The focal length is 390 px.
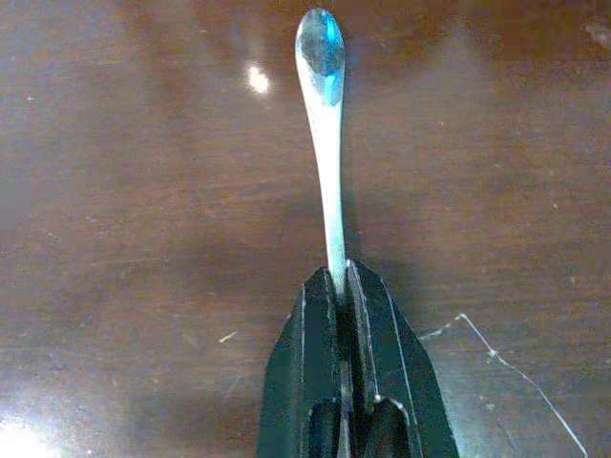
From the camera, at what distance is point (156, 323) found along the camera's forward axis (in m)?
0.110

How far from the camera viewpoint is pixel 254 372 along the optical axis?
4.04 inches

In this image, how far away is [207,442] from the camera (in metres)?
0.098

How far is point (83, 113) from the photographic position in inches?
5.42

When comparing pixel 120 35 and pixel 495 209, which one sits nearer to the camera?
pixel 495 209

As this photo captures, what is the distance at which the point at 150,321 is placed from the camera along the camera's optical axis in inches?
4.35

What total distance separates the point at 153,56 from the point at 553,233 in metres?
0.145

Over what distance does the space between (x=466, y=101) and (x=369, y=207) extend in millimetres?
47

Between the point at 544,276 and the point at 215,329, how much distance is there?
0.092m

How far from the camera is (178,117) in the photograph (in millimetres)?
131

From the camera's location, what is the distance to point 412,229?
0.369 ft

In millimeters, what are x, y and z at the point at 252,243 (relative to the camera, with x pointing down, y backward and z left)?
(5, -114, 17)

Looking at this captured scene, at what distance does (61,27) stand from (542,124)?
17.9 centimetres

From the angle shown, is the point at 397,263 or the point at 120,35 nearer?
the point at 397,263

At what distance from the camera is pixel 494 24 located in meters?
0.128

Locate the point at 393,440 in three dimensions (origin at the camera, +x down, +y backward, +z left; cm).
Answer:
(3.5, -6.4, -1.4)

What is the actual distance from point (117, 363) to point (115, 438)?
0.019m

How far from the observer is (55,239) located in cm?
12.3

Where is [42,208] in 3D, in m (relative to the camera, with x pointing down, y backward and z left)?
(-0.006, -0.128, 0.089)

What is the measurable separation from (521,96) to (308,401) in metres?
0.111

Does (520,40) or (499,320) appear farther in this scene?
(520,40)
